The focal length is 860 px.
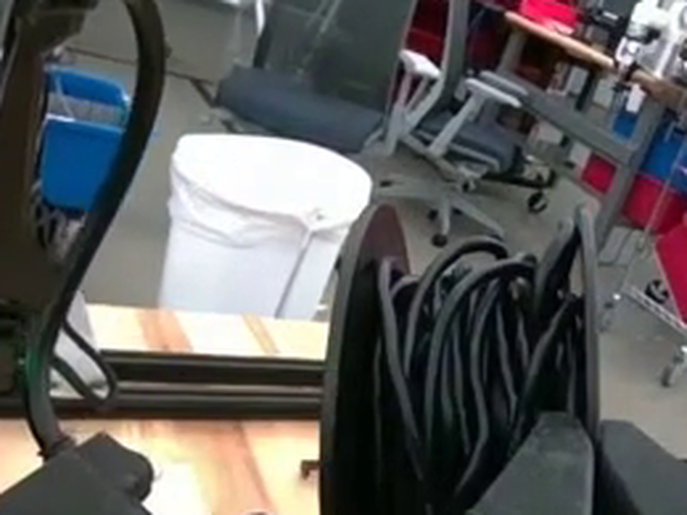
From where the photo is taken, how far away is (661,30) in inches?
131.27

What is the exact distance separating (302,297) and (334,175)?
29.4 centimetres

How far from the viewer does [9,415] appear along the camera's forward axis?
26.32 inches

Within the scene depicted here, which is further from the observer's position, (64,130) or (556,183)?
(556,183)

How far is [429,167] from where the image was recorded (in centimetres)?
427.8

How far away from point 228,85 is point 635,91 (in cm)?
172.5

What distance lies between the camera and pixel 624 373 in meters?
3.030

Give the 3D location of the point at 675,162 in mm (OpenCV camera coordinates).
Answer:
(1345, -392, 3319)

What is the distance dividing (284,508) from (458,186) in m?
3.657

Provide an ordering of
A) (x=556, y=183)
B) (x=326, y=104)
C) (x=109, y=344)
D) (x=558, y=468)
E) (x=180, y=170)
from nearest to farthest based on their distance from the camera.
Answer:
(x=558, y=468) < (x=109, y=344) < (x=180, y=170) < (x=326, y=104) < (x=556, y=183)

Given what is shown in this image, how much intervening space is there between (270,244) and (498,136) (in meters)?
2.343

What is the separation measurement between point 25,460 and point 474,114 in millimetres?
3327

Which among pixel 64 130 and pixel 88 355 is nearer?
pixel 88 355

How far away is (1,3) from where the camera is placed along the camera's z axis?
1.133 feet

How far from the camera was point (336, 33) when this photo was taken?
3.068m

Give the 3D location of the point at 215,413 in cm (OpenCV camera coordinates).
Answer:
(-10.2, 13.0, 73.6)

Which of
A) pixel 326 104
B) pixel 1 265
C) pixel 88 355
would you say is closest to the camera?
pixel 1 265

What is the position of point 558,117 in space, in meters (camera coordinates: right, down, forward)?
(0.972, -0.632, 3.779)

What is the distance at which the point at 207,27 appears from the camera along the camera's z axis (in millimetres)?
5272

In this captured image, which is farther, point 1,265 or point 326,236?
point 326,236

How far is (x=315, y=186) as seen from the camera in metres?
1.918

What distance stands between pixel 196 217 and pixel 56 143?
14.83 inches

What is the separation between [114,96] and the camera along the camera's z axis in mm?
2300
